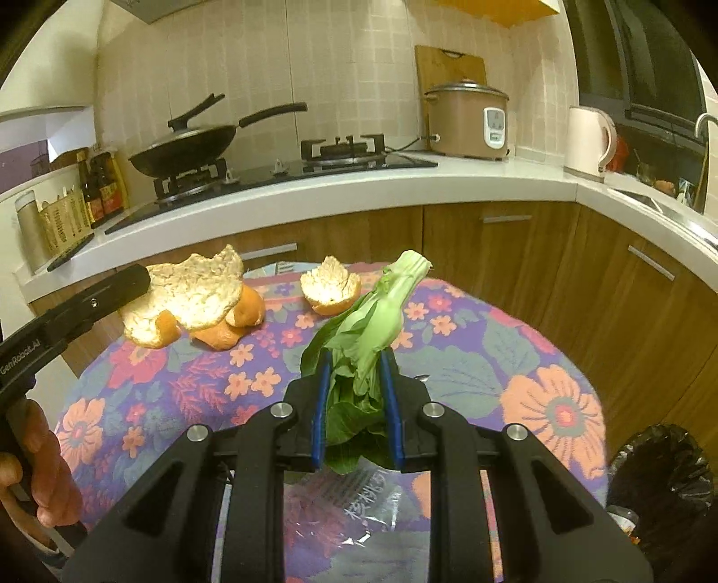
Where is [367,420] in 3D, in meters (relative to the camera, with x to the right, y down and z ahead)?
(0.004, 0.054, 0.106)

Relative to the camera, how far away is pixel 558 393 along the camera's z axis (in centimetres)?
18.0

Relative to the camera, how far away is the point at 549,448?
143mm

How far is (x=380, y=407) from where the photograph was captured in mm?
108

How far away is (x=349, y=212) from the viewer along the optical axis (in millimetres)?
448

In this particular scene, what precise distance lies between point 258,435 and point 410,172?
0.48 meters

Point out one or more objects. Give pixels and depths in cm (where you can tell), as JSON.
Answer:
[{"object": "white counter", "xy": [315, 189], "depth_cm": 40.4}, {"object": "black trash bag", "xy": [665, 476]}, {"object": "green bok choy stalk", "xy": [373, 332], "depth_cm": 12.3}]

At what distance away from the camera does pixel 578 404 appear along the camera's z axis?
0.17 meters

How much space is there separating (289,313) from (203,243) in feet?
0.73

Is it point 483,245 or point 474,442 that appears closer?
point 474,442

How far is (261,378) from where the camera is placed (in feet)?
0.78

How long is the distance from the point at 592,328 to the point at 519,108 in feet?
3.27

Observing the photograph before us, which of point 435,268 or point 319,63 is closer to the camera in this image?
point 435,268

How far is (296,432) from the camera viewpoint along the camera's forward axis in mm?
72

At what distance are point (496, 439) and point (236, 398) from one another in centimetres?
22.1

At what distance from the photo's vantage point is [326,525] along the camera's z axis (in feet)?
0.41

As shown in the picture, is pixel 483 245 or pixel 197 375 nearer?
pixel 197 375

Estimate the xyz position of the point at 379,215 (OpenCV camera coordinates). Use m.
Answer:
(0.037, -0.131, 0.462)
